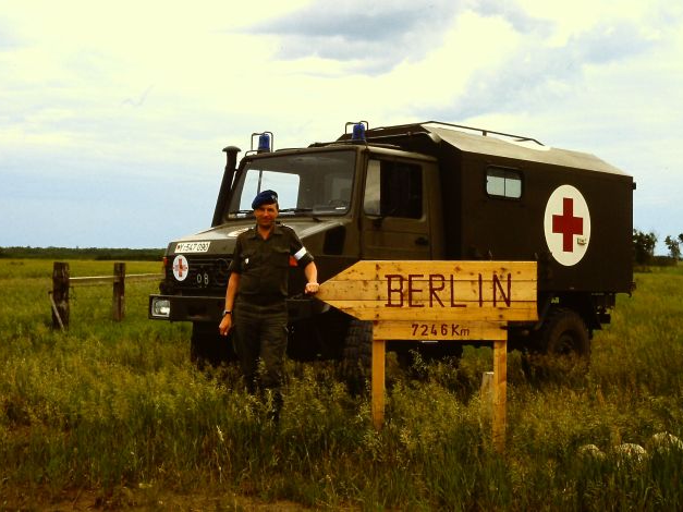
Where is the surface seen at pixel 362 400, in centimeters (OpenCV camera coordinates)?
(17, 120, 720)

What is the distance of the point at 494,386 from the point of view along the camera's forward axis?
230 inches

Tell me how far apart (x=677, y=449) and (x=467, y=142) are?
5.18 metres

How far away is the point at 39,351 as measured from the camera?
10933mm

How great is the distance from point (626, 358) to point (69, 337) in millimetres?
7713

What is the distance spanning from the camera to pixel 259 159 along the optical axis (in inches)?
362

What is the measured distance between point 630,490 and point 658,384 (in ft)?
13.4

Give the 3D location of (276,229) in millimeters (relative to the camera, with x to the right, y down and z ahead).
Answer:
(-497, -203, 6589)

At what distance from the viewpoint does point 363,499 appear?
15.6ft

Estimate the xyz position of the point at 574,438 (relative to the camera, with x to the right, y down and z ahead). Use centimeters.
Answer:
(150, 117, 558)

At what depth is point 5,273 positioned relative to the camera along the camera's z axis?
42.9m

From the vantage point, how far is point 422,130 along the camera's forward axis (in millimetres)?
9431

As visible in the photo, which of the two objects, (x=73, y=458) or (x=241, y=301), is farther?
(x=241, y=301)

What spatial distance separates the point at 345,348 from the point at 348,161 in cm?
186

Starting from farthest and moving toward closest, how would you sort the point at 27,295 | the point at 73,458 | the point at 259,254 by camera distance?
1. the point at 27,295
2. the point at 259,254
3. the point at 73,458

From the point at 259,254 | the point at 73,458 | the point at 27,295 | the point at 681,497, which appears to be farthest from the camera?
the point at 27,295

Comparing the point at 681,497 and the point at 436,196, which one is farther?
the point at 436,196

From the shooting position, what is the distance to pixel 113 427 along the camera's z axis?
6080 millimetres

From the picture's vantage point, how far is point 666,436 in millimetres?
5378

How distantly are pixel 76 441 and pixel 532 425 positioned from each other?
10.0 ft

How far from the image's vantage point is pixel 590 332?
11.7 m

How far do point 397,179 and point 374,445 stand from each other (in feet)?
11.7

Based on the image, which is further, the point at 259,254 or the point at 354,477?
the point at 259,254
